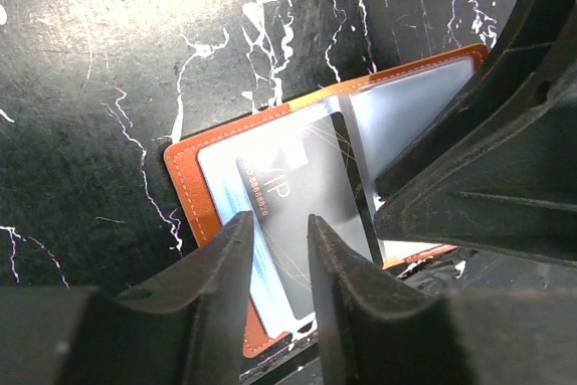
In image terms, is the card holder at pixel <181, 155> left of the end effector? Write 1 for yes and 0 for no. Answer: 1
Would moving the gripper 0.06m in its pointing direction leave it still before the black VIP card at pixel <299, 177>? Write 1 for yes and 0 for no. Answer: 0
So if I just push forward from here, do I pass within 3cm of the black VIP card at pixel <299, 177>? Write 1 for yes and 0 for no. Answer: 1
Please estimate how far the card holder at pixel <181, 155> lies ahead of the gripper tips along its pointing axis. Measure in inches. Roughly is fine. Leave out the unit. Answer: 1
